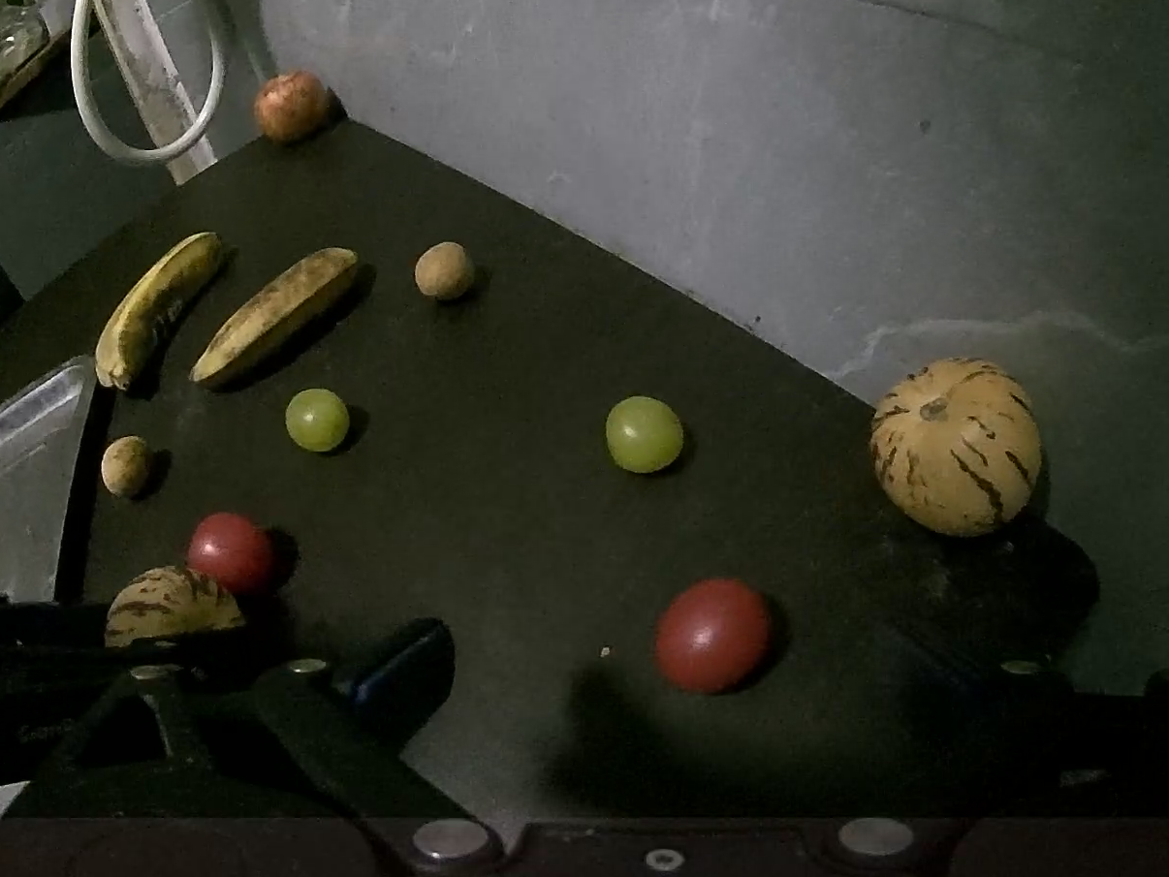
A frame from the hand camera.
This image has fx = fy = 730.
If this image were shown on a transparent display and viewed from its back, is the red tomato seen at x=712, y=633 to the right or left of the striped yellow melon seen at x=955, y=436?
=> right
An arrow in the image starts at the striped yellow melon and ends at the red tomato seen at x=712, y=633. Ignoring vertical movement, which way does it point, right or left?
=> left
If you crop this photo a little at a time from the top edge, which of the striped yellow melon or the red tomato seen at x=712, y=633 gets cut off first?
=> the striped yellow melon
